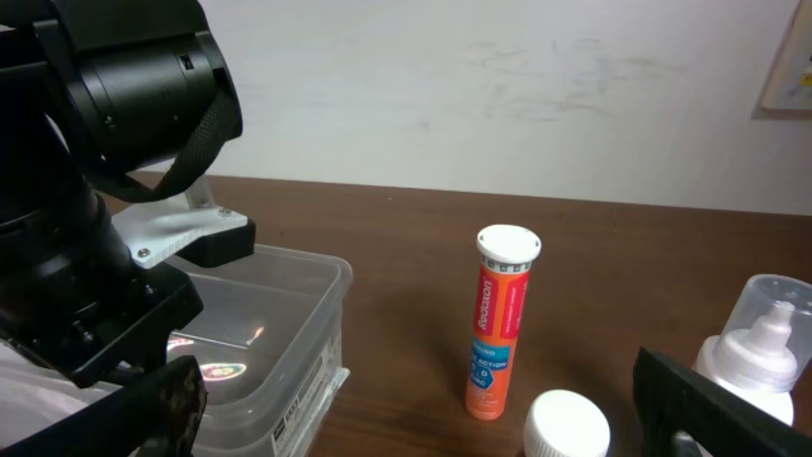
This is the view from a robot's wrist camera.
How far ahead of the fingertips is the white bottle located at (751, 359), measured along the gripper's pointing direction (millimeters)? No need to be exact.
The white bottle located at (751, 359): 69 millimeters.
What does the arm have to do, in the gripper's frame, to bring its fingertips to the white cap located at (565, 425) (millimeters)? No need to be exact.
You'd move 60 millimeters to the right, 58 millimeters down and 36 millimeters forward.
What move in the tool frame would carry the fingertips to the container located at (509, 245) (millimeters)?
The hand-frame displacement from the fingertips to the container located at (509, 245) is 56 millimeters to the right, 29 millimeters down and 124 millimeters forward.
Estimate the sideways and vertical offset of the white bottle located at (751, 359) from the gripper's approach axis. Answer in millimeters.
The in-plane displacement from the gripper axis to the white bottle located at (751, 359) amounts to 155 millimeters to the right and 57 millimeters down.
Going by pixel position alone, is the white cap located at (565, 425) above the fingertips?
No.
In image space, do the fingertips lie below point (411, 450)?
No.
